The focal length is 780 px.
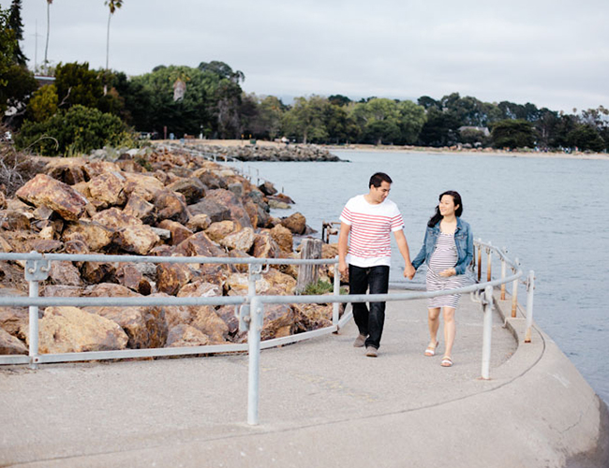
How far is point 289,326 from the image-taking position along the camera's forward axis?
7812 millimetres

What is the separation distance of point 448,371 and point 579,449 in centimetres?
132

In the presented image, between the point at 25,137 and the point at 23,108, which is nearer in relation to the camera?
the point at 25,137

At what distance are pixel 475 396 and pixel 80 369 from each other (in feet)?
9.13

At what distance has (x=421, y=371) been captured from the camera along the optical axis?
6320 mm

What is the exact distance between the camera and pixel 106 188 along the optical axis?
49.0 feet

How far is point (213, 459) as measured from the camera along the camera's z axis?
3.95m

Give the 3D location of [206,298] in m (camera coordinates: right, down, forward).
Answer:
(-0.60, 0.39, 4.79)

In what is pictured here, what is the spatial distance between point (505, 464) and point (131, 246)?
8.84 metres

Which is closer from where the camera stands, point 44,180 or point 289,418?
point 289,418

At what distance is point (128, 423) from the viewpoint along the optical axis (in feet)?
14.7

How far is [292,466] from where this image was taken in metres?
4.05

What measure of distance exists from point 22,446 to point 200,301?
126 centimetres

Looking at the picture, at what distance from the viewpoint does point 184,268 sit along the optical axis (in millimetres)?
10562

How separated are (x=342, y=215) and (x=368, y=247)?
386 mm

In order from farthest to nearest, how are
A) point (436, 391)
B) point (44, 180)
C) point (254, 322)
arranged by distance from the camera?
point (44, 180) → point (436, 391) → point (254, 322)

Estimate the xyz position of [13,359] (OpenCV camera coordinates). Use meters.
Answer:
(-2.03, 0.88, 5.47)

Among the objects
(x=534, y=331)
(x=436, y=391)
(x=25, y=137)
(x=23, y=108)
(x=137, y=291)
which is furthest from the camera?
(x=23, y=108)

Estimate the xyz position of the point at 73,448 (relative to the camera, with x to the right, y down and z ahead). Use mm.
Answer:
(-1159, 1079, 3928)

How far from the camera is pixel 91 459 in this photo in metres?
3.81

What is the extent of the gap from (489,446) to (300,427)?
46.4 inches

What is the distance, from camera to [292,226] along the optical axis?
2636 centimetres

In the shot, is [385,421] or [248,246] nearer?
[385,421]
